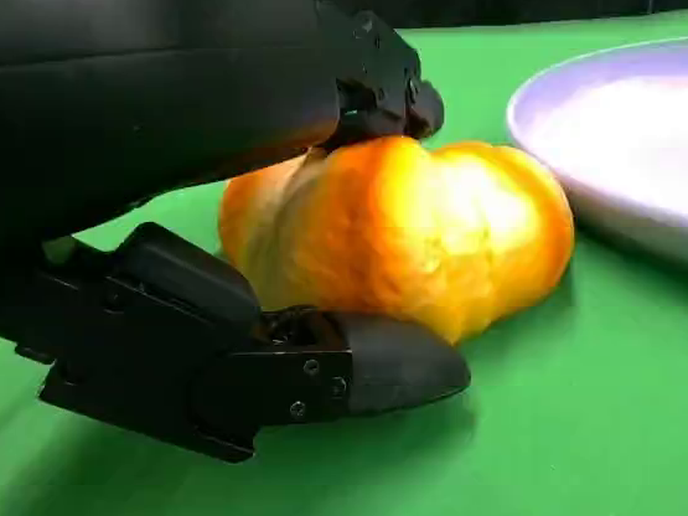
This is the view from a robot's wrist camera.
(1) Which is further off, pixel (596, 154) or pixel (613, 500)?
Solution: pixel (596, 154)
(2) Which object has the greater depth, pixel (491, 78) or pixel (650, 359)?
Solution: pixel (491, 78)
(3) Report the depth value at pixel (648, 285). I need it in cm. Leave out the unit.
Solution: 13.6
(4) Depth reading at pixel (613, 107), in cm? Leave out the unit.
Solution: 23.2
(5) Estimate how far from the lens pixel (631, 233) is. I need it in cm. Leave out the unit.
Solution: 14.3
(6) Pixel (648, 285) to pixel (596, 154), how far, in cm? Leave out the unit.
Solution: 9.1
